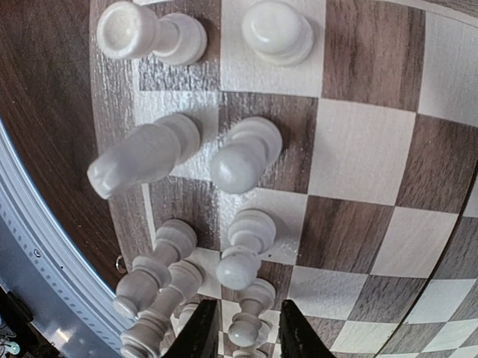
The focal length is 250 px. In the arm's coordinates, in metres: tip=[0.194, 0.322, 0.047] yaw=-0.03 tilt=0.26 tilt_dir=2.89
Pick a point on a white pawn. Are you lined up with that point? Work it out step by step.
White pawn: at (252, 147)
Where the gripper would land: (246, 312)
Offset right in the picture ≈ 0.006 m
Offset up in the picture ≈ 0.069 m
Picture right, in the arm's axes = (cos(yaw), sin(yaw)) = (cos(-0.03), sin(-0.03)) = (1.000, -0.030)
Picture up, in the arm's axes = (-sin(yaw), cos(yaw)) = (0.030, 1.000)
Move = offset right × picture right + offset up × picture up = 0.006 × (1.000, -0.030) + 0.069 × (0.030, 1.000) = (0.008, 0.069) m
New position = tip + move = (0.194, 0.322) + (0.008, 0.069) = (0.202, 0.391) m
Distance to move = √(0.008² + 0.069²) = 0.069 m
Lined up (within 0.02 m)? 0.069 ≥ 0.02, so no
